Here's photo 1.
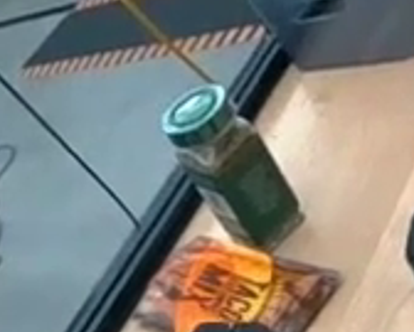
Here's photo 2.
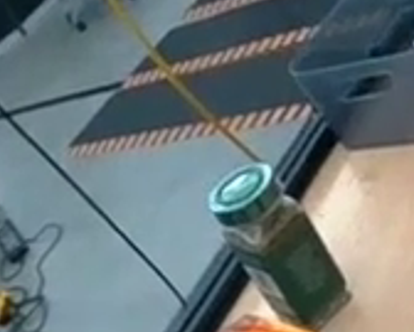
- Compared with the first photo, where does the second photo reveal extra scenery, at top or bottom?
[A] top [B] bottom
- [A]
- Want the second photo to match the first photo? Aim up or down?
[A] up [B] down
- [B]
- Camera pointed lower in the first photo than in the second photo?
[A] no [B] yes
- [B]
